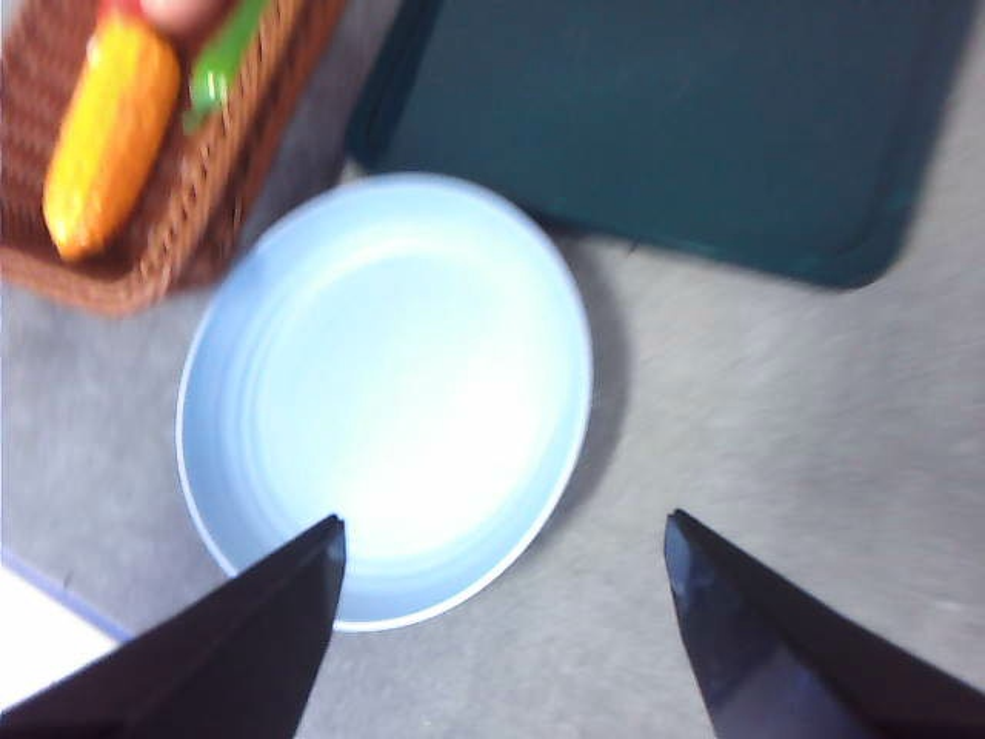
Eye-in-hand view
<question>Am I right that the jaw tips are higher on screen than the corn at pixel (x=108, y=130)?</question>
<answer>no</answer>
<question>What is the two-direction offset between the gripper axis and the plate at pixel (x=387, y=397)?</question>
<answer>5.6 cm to the left / 5.8 cm down</answer>
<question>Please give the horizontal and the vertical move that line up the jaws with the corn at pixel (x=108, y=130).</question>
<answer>21.4 cm to the left / 5.5 cm up</answer>
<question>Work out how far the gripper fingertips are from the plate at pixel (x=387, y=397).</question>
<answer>20.9 cm</answer>
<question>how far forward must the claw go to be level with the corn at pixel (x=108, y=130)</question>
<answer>29.3 cm</answer>
